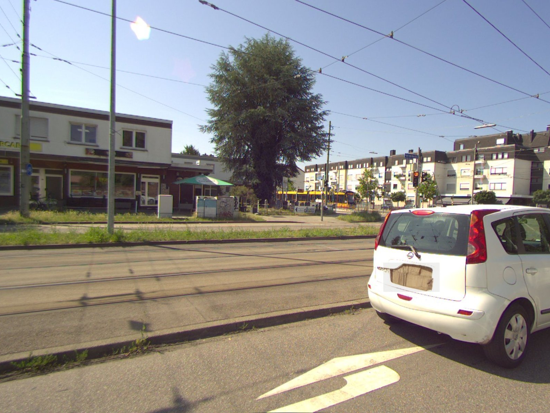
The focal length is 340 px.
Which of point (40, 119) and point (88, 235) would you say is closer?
point (88, 235)

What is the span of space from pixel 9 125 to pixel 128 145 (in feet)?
22.8

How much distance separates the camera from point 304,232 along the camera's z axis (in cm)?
1287

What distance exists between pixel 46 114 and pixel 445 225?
88.0 ft

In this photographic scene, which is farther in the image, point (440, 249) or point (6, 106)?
point (6, 106)

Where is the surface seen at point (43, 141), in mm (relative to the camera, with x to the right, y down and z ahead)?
(-15439, -4138, 23345)

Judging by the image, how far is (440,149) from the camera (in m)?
71.8

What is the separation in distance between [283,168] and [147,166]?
16087mm

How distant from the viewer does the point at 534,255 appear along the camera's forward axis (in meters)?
3.44

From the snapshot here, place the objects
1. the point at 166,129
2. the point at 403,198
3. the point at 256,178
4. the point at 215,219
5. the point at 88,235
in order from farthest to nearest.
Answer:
the point at 403,198
the point at 256,178
the point at 166,129
the point at 215,219
the point at 88,235

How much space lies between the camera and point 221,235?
450 inches

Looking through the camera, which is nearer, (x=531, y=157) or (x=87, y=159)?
(x=87, y=159)

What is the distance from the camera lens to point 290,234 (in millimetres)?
12467

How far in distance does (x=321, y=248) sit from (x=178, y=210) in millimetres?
17140

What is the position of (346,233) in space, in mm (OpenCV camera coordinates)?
(2939, 1048, 13789)

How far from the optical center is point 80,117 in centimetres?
2425

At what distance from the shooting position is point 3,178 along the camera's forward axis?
960 inches

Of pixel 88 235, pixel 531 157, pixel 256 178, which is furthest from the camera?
pixel 531 157

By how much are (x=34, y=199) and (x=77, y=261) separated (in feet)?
62.6

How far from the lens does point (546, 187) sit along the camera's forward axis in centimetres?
5976

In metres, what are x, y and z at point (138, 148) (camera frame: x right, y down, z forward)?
(-10.27, -4.21, 26.07)

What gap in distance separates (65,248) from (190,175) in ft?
74.6

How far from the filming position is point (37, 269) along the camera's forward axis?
643 centimetres
